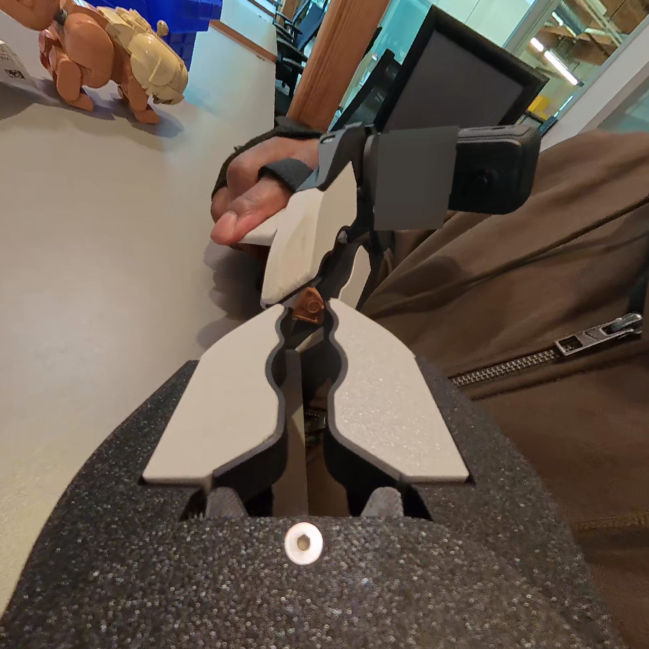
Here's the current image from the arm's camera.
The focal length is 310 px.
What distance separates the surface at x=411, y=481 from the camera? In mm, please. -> 63 millimeters
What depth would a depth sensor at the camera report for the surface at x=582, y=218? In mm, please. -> 218 millimeters
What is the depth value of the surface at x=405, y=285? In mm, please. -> 253 millimeters
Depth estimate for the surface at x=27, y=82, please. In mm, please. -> 259 millimeters
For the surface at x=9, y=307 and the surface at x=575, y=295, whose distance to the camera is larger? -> The surface at x=575, y=295
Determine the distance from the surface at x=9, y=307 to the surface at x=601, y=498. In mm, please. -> 273 millimeters
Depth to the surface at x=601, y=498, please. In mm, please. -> 124 millimeters
